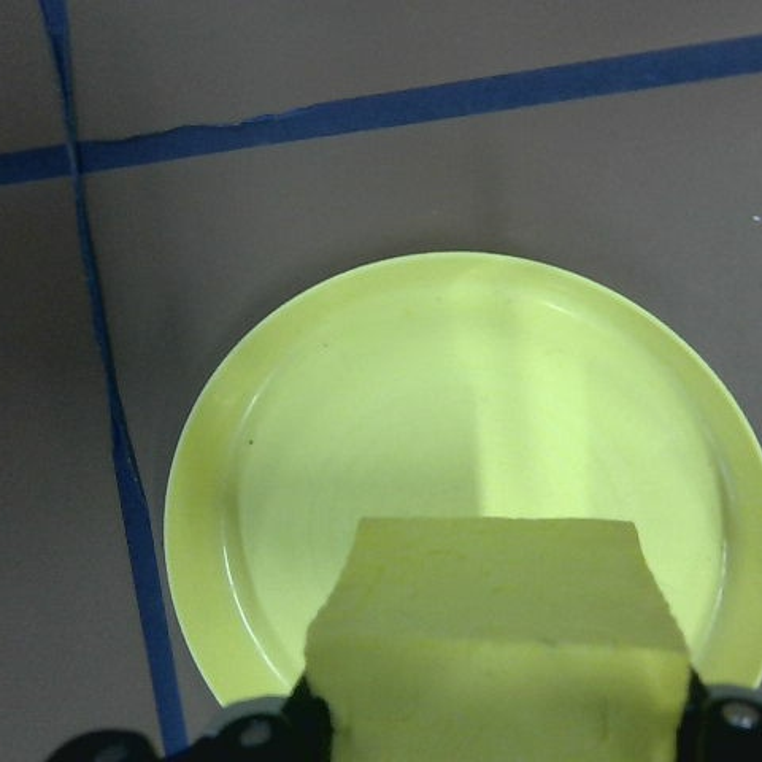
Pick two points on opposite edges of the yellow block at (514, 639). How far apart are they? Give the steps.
Real span ≈ 6.3 cm
Edges: (307, 639), (683, 639)
Apparent span = 683 - 307 = 376 px
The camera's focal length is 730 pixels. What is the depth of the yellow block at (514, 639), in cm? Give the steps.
Depth = focal length * real span / apparent span = 730 * 6.3 / 376 = 12.2 cm
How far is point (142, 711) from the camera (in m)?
0.284
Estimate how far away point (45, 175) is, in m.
0.253
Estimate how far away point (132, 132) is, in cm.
24.6
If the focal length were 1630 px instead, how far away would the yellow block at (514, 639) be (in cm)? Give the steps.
Depth = focal length * real span / apparent span = 1630 * 6.3 / 376 = 27.3 cm
